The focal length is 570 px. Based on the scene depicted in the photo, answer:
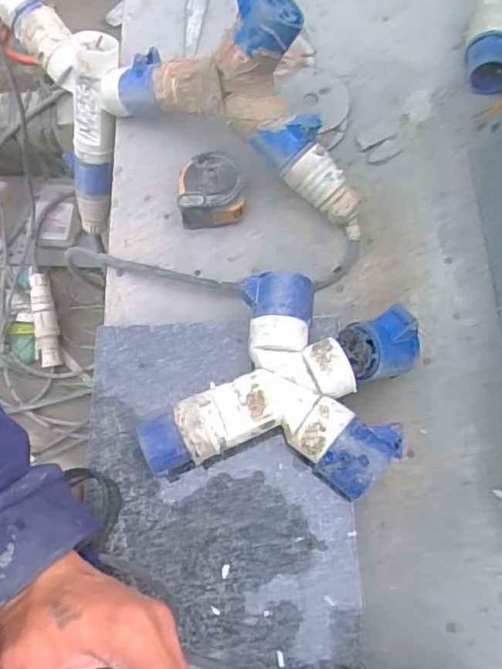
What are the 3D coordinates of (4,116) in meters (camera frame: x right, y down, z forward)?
(-0.550, -0.487, 1.236)

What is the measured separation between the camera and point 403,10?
0.641 m

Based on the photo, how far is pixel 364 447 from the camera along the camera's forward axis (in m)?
0.421

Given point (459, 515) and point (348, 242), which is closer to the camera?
point (459, 515)

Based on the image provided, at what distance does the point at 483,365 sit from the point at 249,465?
0.756 ft

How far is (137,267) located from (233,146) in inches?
6.27

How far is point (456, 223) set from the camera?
561 millimetres

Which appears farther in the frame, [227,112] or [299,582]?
[227,112]

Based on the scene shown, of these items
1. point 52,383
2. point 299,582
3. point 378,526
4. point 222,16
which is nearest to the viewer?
point 299,582

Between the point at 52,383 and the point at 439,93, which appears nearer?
the point at 439,93

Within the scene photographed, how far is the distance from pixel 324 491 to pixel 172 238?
28.8cm

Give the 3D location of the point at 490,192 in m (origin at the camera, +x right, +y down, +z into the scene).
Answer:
(0.228, -0.135, 0.535)

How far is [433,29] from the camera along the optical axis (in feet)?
2.070

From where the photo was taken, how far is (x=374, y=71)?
61.9cm

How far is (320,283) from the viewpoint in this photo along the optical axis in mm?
546

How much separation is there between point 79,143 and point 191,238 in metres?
0.207

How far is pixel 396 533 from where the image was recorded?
483 mm

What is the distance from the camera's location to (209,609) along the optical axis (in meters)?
0.437

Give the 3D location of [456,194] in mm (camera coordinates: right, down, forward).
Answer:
(209, -142, 570)

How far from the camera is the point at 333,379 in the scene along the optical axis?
44.0 centimetres

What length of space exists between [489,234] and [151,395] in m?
0.354

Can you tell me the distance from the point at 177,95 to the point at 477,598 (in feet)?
1.704

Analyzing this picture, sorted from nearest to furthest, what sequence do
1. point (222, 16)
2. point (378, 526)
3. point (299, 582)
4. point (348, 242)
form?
point (299, 582) → point (378, 526) → point (348, 242) → point (222, 16)
